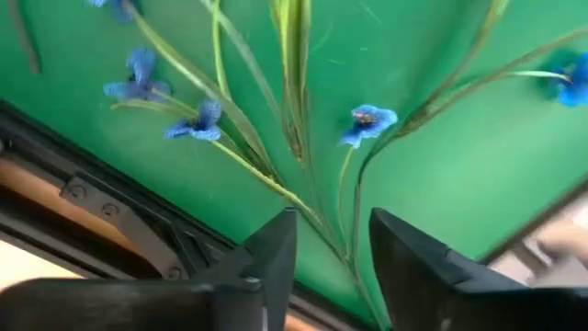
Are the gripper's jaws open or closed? The jaws are open, with a gap between them.
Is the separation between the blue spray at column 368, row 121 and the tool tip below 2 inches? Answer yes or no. no
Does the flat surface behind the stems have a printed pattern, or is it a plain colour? It is plain green with no printed pattern.
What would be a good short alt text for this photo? Gripper above thin-stemmed blue flowers
